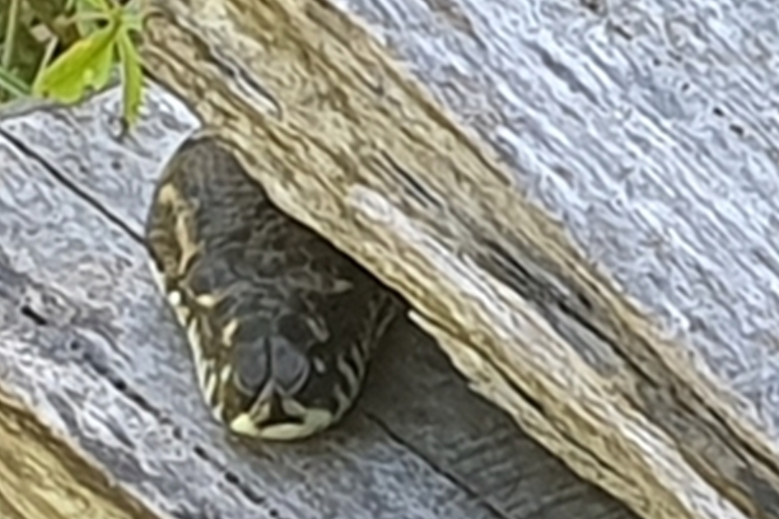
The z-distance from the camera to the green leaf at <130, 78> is 67.9 cm.
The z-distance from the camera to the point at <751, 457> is 61.5 cm.
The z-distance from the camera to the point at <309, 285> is 72.7 cm.
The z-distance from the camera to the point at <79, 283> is 74.2 cm.
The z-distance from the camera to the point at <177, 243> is 72.7 cm.
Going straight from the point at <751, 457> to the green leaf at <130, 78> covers 13.4 cm.
